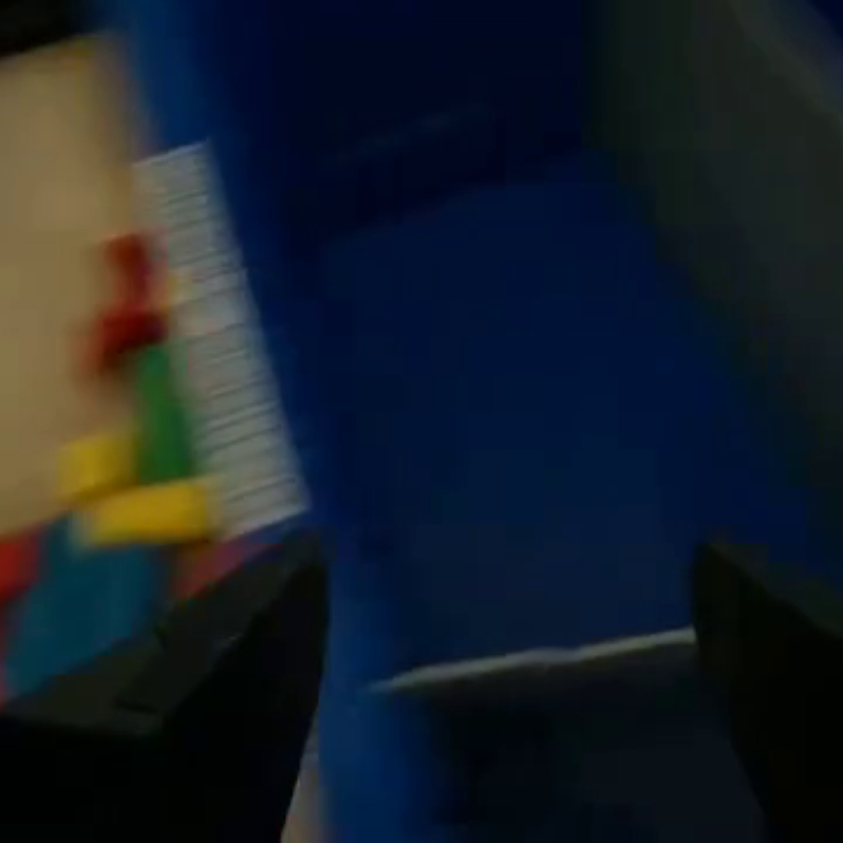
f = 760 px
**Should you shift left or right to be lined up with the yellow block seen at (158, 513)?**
left

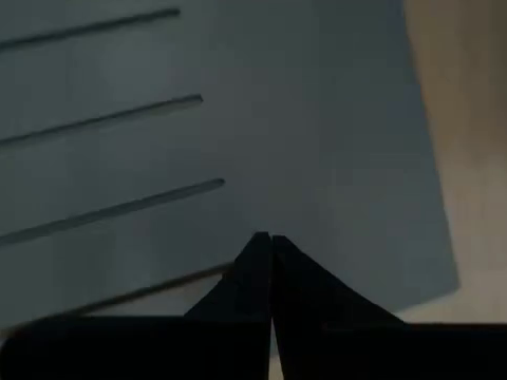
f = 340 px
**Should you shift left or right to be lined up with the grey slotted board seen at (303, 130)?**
right

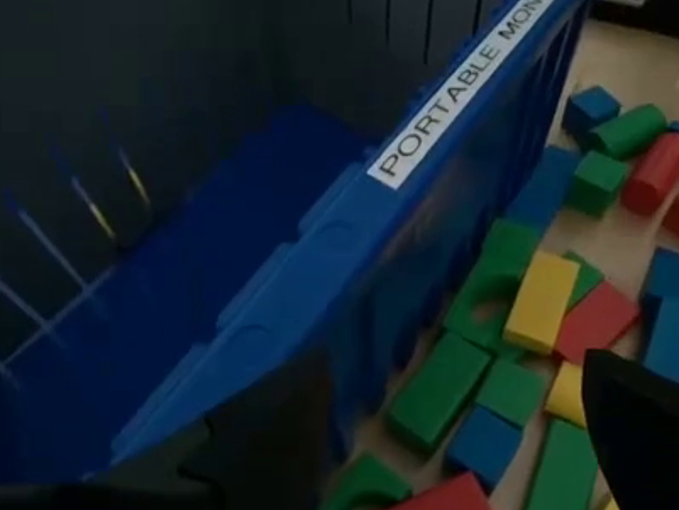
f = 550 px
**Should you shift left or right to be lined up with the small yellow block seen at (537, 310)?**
right

